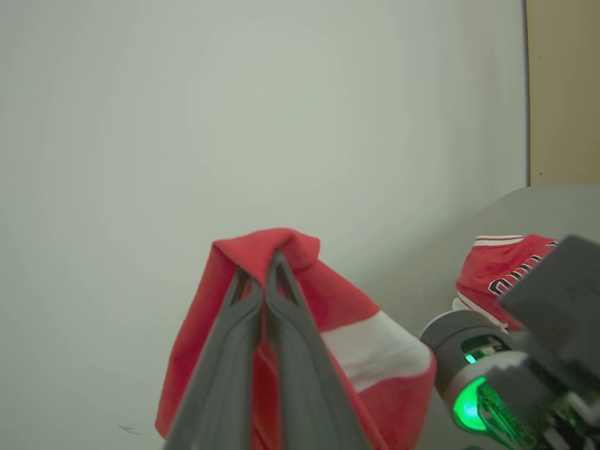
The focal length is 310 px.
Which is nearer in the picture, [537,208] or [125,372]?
[125,372]

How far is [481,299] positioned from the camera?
464mm

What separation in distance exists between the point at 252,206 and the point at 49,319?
1.680ft

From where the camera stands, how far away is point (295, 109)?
85.1cm

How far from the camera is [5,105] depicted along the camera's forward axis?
0.48 meters

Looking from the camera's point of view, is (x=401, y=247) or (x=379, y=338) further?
(x=401, y=247)

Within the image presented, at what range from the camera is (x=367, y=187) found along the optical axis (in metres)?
1.05

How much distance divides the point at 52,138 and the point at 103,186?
0.12 m

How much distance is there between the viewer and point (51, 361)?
54.7cm

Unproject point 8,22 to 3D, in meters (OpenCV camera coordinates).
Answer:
(-0.512, -0.362, 0.475)

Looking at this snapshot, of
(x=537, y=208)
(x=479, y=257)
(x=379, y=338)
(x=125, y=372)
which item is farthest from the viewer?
(x=537, y=208)

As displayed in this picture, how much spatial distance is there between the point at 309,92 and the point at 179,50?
1.188 ft

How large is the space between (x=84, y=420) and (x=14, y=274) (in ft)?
1.16

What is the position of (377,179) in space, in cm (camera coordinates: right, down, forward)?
(26.1, -15.5, 107.8)

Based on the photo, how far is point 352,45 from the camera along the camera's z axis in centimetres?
95.3

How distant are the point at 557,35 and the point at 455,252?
56.76 inches

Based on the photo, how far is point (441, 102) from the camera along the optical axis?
1.27 metres

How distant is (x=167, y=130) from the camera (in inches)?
25.85

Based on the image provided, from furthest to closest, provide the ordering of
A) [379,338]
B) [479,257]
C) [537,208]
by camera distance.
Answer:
1. [537,208]
2. [479,257]
3. [379,338]

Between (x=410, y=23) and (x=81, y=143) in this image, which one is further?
(x=410, y=23)

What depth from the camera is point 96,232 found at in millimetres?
587

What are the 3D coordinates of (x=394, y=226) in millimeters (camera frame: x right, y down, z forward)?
(344, 8, 1160)

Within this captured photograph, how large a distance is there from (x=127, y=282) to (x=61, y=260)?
5.36 inches
